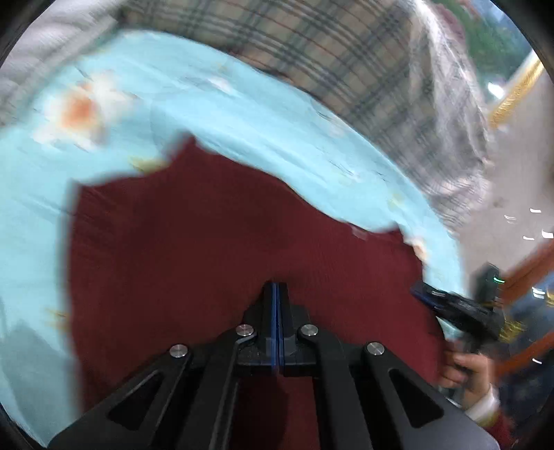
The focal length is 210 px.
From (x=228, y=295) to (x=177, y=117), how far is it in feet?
0.514

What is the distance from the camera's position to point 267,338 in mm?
75

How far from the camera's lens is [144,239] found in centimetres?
11.1

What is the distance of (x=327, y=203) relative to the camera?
24.5 centimetres

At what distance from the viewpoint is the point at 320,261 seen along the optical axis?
0.185 m

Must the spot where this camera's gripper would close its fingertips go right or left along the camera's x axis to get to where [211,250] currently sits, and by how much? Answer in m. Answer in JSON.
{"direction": "left", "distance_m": 0.039}

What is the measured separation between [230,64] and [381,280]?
1.100 feet

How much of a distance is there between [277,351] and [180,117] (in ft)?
0.634

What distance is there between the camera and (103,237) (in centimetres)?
9.7

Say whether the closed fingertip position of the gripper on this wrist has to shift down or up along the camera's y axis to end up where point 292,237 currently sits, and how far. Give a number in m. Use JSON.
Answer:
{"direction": "up", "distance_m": 0.031}

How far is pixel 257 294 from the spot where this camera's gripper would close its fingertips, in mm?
12

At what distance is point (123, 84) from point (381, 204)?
404 mm

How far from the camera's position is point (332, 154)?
293 mm

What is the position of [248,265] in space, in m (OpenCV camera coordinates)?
(-0.017, 0.022, 0.143)

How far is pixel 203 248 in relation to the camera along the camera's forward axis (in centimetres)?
13.1

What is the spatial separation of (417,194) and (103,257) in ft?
1.984

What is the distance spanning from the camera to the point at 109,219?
0.338 feet

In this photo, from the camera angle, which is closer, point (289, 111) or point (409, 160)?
point (289, 111)

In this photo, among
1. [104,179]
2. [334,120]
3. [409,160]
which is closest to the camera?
[104,179]

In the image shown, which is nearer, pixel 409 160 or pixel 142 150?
pixel 142 150

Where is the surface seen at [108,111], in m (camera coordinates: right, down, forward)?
(-0.138, -0.102, 0.117)

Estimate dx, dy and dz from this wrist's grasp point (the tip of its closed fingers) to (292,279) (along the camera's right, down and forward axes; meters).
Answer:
(0.015, 0.000, 0.028)

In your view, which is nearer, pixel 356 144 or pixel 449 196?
pixel 356 144

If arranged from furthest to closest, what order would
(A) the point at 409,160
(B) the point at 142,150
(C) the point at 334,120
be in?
(A) the point at 409,160, (C) the point at 334,120, (B) the point at 142,150

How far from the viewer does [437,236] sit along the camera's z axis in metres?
0.502

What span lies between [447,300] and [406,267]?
88 millimetres

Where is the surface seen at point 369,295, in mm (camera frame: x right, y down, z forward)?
(103, 66, 204)
